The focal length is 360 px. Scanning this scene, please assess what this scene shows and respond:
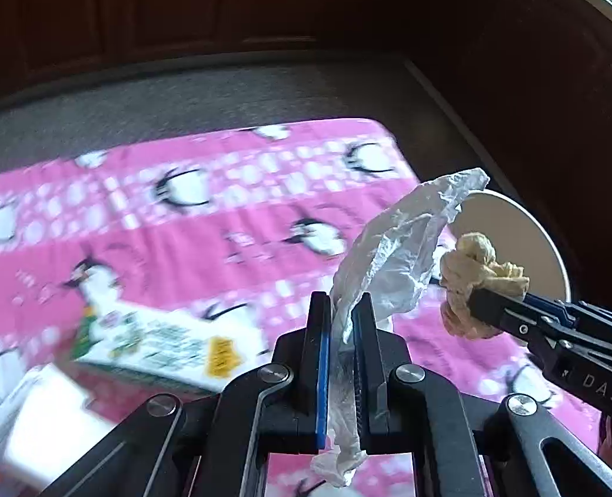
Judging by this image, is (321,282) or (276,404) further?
(321,282)

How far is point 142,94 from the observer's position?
1.084 meters

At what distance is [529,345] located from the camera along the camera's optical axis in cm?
14.9

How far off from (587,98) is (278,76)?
43.45 inches

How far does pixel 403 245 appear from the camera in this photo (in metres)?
0.118

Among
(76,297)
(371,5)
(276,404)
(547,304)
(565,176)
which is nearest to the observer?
(276,404)

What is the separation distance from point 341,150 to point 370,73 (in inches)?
49.47

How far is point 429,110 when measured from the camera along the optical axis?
4.521 ft

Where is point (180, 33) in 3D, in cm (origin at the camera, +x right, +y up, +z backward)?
(-44.0, 70.7, -101.7)

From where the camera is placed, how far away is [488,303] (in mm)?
182

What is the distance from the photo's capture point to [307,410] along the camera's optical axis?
0.238 feet

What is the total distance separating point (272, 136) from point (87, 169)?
193mm

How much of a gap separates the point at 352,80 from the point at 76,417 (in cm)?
147.1

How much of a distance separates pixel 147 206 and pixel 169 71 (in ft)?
3.575

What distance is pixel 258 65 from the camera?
127.8 cm

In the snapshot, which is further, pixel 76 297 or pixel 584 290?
pixel 584 290

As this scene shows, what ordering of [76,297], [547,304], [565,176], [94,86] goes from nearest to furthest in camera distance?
[547,304]
[76,297]
[565,176]
[94,86]

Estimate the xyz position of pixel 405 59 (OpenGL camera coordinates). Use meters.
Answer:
(0.448, 0.872, -1.469)

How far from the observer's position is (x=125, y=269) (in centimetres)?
26.5

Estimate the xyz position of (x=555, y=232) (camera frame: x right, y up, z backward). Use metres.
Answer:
(0.847, 0.041, -1.027)

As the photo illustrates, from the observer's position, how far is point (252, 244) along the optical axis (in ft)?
0.987

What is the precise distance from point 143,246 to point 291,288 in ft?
0.417

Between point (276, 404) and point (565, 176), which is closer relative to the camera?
point (276, 404)
